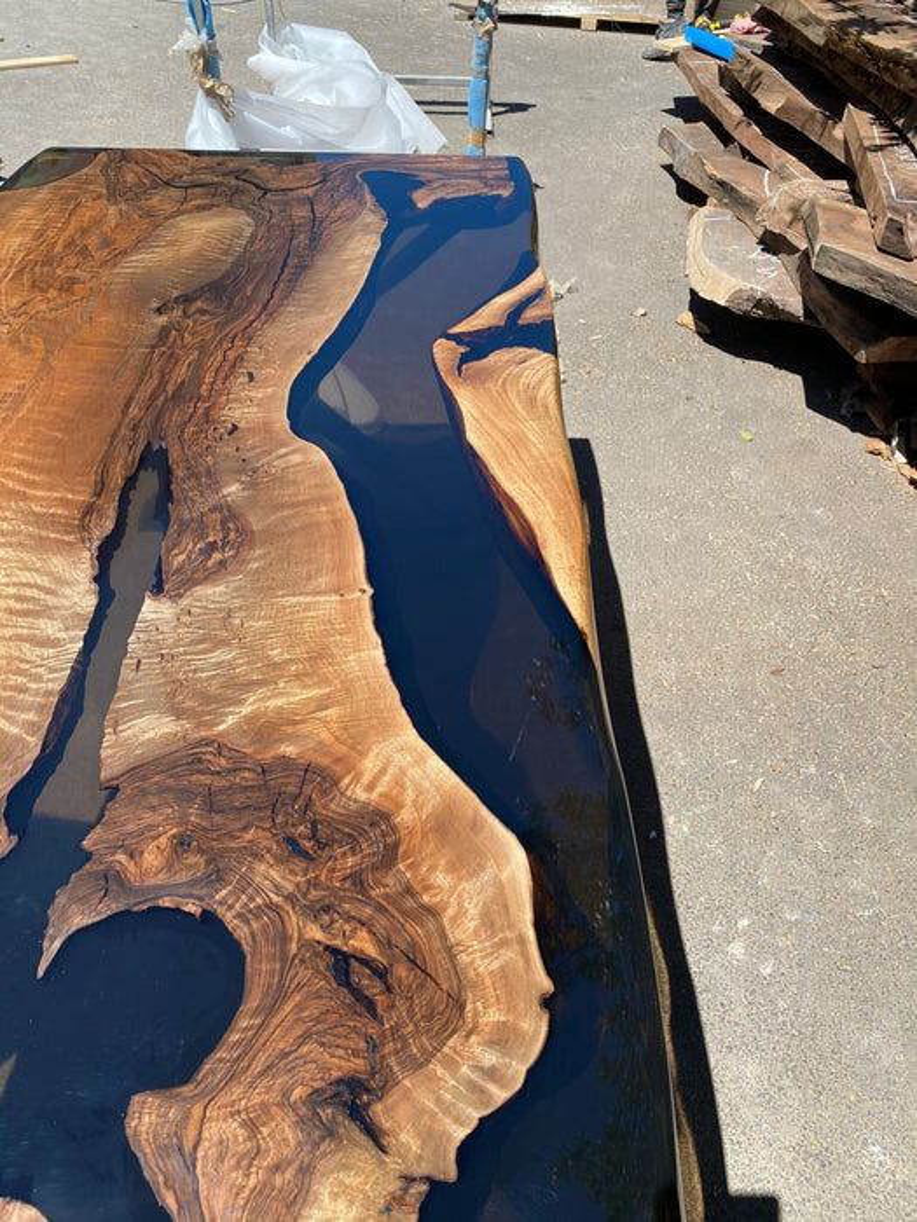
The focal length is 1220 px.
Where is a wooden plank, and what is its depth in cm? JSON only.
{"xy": [734, 112], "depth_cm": 388.0}
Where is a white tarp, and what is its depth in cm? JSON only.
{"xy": [317, 100], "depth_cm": 360.7}
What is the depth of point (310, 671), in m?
1.783
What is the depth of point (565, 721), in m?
1.759
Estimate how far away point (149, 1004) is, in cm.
158.6
